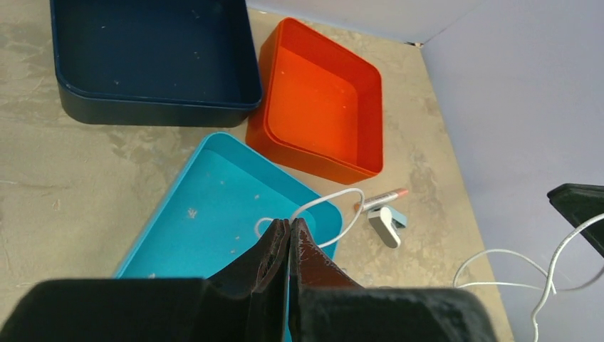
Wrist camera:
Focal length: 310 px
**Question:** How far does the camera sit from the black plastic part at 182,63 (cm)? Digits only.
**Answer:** 36.1

